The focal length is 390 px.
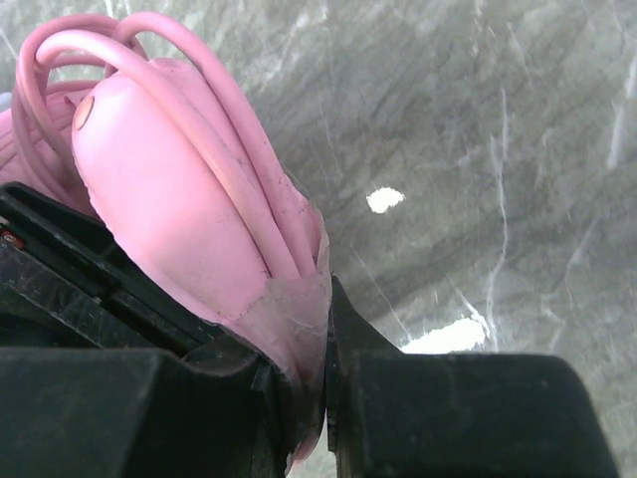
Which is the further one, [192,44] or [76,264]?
[76,264]

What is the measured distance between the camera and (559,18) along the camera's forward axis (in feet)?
0.55

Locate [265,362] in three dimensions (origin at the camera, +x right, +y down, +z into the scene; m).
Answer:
(-0.012, 0.025, 0.077)

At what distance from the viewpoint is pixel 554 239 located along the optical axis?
0.18 m

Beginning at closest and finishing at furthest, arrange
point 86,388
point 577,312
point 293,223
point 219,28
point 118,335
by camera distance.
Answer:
point 86,388 < point 293,223 < point 118,335 < point 577,312 < point 219,28

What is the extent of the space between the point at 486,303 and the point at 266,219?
0.15m

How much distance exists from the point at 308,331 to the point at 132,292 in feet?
0.22

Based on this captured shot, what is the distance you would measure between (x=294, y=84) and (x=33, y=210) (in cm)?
15.4

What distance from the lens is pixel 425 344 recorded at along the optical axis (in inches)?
8.35

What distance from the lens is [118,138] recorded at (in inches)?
3.42

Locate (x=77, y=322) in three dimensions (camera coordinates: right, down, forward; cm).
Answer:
(-7.3, 2.5, 11.4)

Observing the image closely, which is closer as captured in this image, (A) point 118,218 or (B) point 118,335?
(A) point 118,218

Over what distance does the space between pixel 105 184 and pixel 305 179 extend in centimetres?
15.4

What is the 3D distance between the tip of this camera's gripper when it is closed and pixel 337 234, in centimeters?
8.3

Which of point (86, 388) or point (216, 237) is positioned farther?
point (216, 237)

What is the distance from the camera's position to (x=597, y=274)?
0.566ft

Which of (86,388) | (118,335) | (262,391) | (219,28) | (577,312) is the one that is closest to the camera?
(86,388)

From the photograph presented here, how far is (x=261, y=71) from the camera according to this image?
24.0cm

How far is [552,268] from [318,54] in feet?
0.55

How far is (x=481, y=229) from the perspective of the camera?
19.2cm

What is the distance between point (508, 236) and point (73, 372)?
0.19 metres

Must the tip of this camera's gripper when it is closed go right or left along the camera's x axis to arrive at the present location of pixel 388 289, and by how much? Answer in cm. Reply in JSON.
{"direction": "right", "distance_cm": 4.0}

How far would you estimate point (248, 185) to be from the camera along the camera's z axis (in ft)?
0.28

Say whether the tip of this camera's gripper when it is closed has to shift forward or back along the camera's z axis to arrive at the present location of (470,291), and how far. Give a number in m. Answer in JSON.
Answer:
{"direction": "forward", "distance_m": 0.049}

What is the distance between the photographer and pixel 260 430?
69mm

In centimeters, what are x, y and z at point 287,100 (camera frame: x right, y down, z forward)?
(-2.3, -8.2, 23.4)

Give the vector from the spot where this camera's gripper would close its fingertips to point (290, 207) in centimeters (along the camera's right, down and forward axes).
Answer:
(-0.3, -2.5, -5.5)
